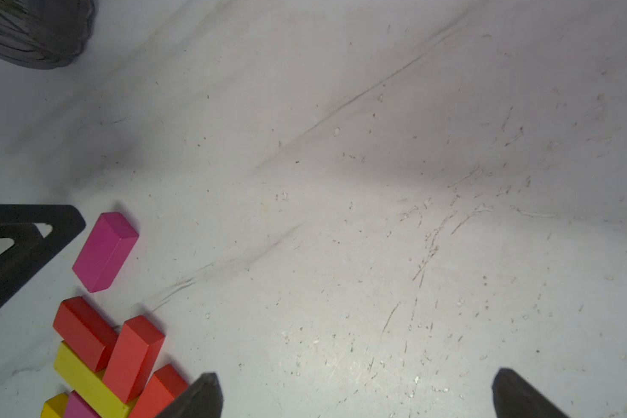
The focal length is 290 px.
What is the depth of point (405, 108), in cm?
17.3
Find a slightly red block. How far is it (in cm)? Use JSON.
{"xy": [139, 343], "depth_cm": 22.7}
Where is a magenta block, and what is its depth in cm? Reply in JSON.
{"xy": [113, 237], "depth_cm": 22.8}
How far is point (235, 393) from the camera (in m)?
0.222
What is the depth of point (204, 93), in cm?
21.2
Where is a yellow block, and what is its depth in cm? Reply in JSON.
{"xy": [85, 381], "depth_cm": 24.8}
